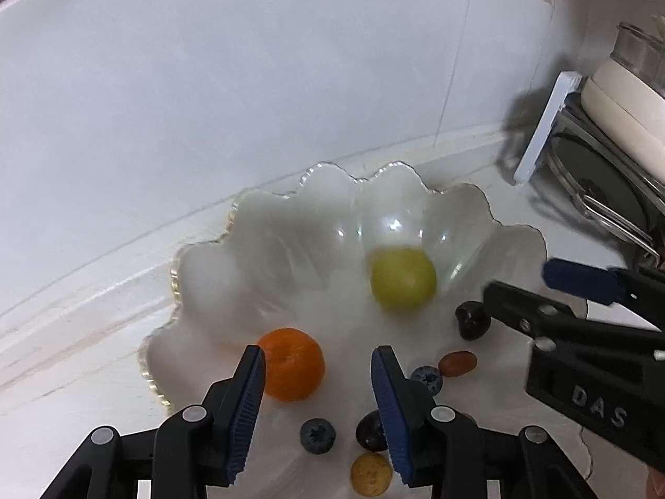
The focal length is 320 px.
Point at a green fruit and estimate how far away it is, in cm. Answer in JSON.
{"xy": [404, 279], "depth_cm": 21.4}
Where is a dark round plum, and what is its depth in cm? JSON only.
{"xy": [369, 430], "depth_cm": 17.2}
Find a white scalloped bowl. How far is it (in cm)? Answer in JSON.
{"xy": [291, 258], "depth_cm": 23.7}
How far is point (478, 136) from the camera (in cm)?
32.8
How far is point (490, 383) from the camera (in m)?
0.20
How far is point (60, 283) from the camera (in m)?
0.18
